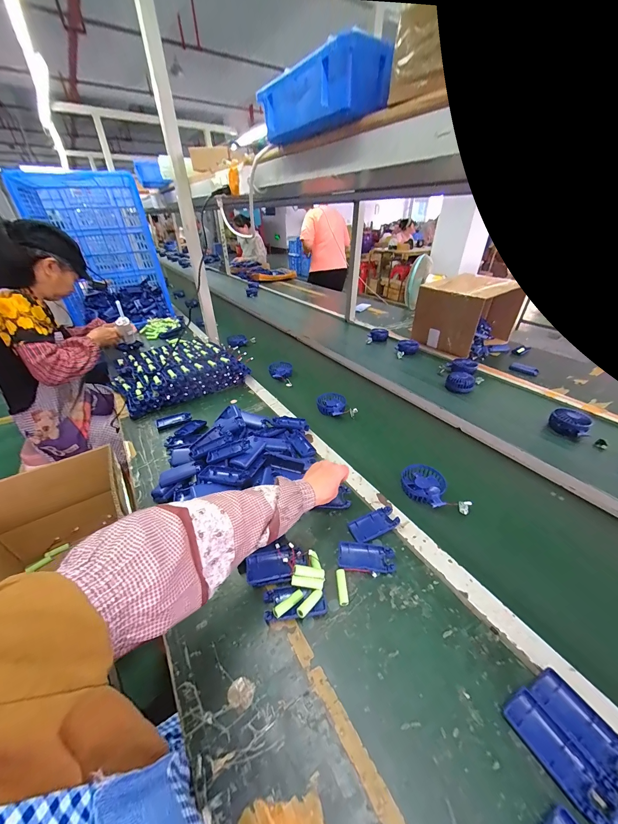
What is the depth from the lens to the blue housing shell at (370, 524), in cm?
54.6
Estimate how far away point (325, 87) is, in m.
0.38
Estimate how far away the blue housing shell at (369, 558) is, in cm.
49.7
